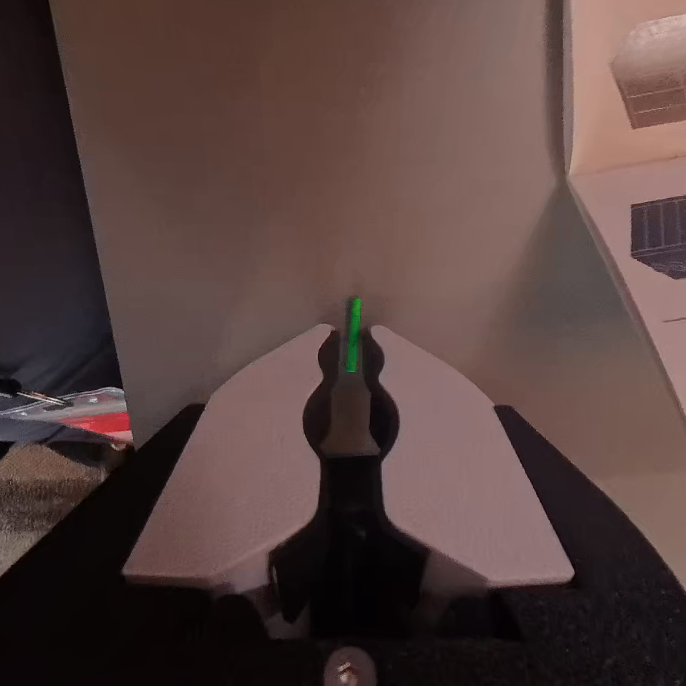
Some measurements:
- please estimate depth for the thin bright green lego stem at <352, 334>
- 14 cm
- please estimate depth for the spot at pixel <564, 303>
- 14 cm
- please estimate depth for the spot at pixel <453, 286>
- 14 cm
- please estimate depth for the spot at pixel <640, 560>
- 6 cm
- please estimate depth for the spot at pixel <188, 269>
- 14 cm
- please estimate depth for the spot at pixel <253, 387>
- 10 cm
